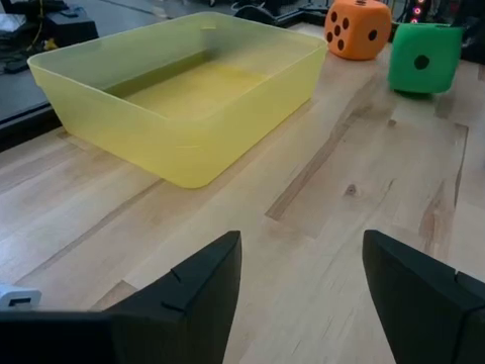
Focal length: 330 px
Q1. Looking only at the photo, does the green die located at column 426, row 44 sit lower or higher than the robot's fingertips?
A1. In the photo, the green die located at column 426, row 44 appears higher than the robot's fingertips.

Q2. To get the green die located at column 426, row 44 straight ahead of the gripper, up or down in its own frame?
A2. To aim directly at the green die located at column 426, row 44, the end effector must shift, in its own frame, up.

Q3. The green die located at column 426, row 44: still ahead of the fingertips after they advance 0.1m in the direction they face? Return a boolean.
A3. True

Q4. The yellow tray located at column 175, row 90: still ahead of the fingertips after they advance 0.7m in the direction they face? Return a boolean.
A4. False

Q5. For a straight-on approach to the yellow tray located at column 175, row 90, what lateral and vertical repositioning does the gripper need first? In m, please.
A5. 0.134m to the left and 0.028m up to line up with the yellow tray located at column 175, row 90.

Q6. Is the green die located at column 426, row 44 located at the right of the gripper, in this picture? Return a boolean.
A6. True

